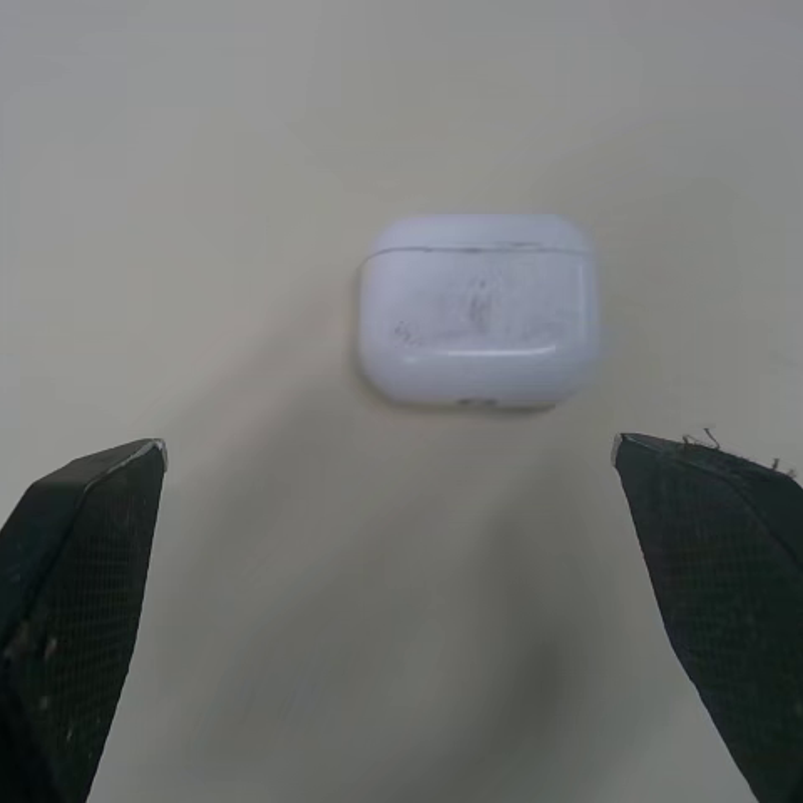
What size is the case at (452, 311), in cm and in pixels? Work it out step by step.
Physical size ≈ 4.7 cm
Opposite edges: (357, 311), (599, 311)
Size in the image = 599 − 357 = 242 px
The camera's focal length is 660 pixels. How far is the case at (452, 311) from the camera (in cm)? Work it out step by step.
Depth = focal length × physical size ÷ size in the image = 660 × 4.7 ÷ 242 = 12.8 cm
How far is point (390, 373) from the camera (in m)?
0.127
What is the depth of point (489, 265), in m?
0.127
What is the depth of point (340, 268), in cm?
15.4
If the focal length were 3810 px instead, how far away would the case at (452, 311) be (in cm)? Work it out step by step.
Depth = focal length × physical size ÷ size in the image = 3810 × 4.7 ÷ 242 = 74.0 cm
